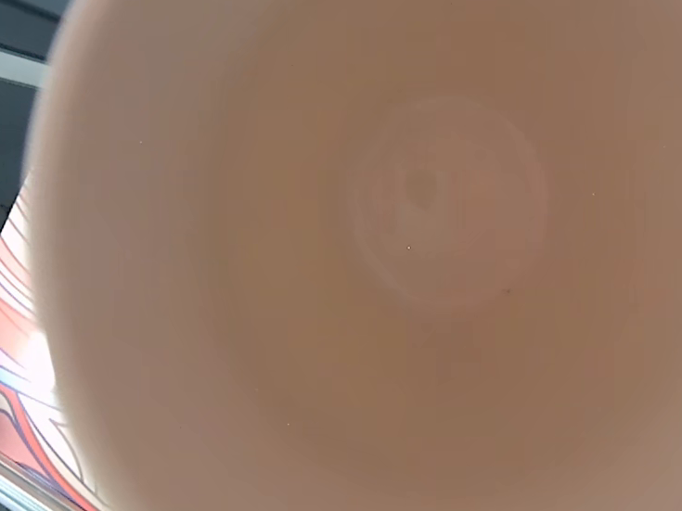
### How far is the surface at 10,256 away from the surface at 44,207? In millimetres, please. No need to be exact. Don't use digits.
nine hundred fifty-nine millimetres

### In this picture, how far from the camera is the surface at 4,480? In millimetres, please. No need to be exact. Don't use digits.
nine hundred thirty-two millimetres

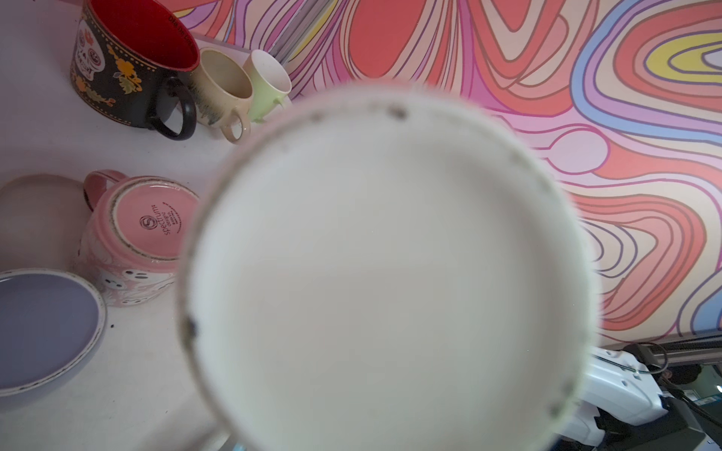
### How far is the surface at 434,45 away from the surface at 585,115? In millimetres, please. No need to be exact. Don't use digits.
three hundred twenty-four millimetres

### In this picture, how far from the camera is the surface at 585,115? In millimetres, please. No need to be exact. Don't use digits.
four hundred seventy-six millimetres

